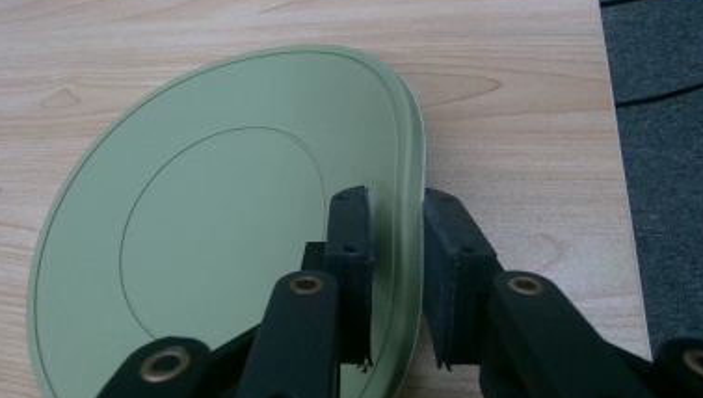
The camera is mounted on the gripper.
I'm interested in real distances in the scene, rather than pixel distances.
Report the point-to-point distance between point (x=443, y=307) and point (x=225, y=26).
Roughly 0.173 m in a straight line.
what depth is point (x=432, y=19) at
Maybe 0.172 m.
As seen in the photo, which lies farther from the camera: point (x=577, y=231) or point (x=119, y=25)?
Point (x=119, y=25), by depth.
depth of point (x=443, y=307)
0.080 m or so.
